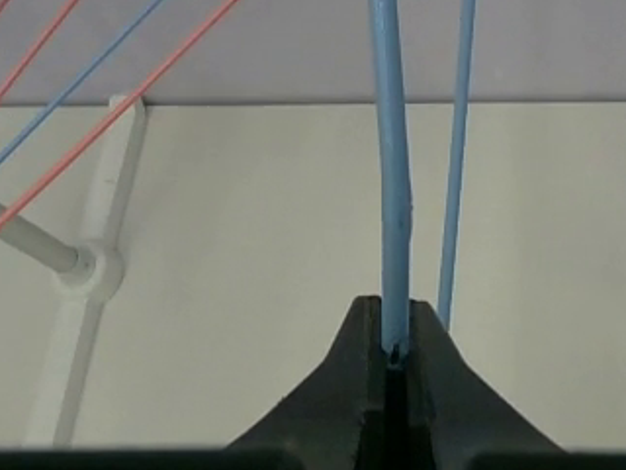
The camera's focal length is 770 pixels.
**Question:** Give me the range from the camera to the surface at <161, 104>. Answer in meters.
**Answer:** 0.794

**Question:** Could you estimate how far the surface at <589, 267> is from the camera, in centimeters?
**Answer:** 57.8

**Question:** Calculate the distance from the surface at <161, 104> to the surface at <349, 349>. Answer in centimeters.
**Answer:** 71.4

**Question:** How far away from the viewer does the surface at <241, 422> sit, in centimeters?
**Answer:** 63.2

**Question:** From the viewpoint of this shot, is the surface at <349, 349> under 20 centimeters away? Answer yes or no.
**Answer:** Yes.

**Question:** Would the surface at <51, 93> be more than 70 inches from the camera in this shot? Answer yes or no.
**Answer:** No.

